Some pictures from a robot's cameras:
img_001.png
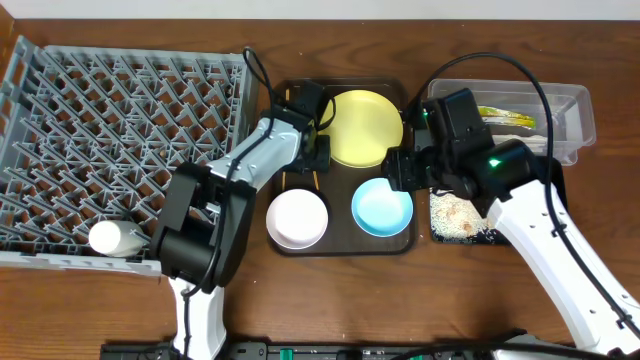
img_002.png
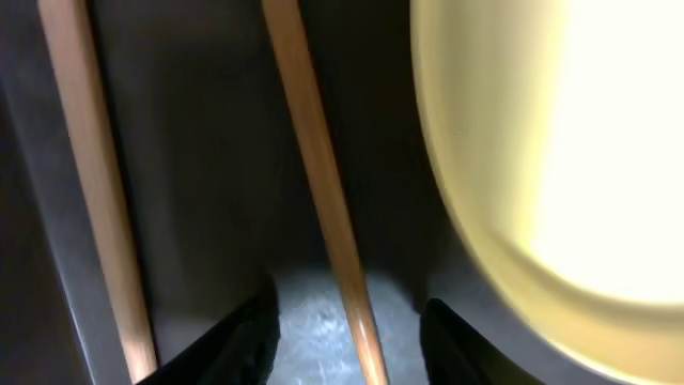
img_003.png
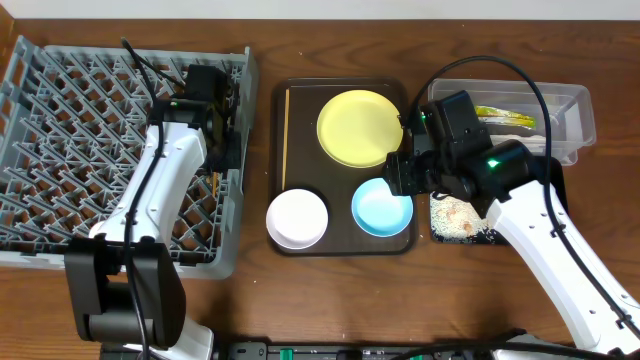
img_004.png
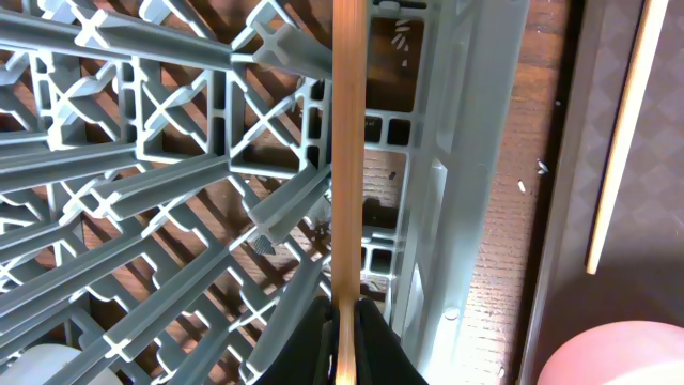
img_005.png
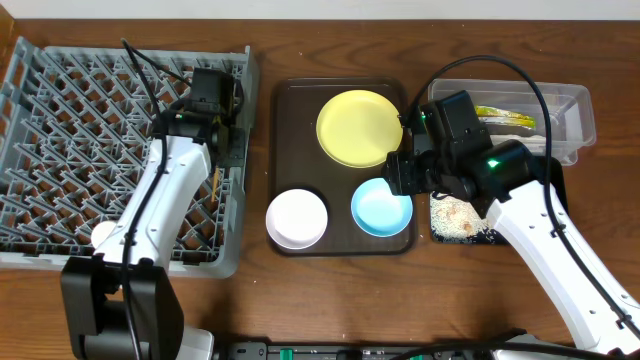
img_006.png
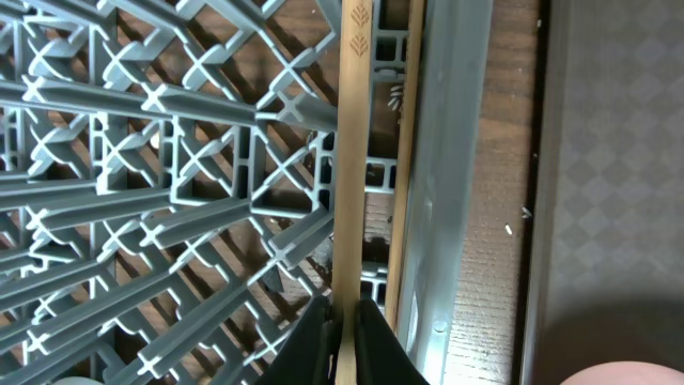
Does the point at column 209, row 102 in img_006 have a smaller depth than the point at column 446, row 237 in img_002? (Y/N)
N
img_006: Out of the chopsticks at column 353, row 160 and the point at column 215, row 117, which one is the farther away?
the point at column 215, row 117
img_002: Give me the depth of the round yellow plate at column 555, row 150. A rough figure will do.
87 mm
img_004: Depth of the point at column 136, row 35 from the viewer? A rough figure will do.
104 mm
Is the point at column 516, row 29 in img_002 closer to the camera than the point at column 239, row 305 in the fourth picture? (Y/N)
Y
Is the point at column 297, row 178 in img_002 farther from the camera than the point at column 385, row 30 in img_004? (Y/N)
N
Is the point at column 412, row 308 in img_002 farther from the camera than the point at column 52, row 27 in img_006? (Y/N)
N
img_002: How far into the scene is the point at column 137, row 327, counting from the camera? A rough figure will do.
91 mm
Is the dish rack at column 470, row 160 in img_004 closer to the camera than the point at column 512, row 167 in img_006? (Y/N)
Y
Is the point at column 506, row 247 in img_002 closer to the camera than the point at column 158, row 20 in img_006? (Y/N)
Y
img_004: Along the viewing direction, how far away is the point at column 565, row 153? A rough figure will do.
169 mm
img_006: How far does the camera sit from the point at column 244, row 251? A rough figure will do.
223 mm
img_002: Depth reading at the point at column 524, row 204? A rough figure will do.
89 mm
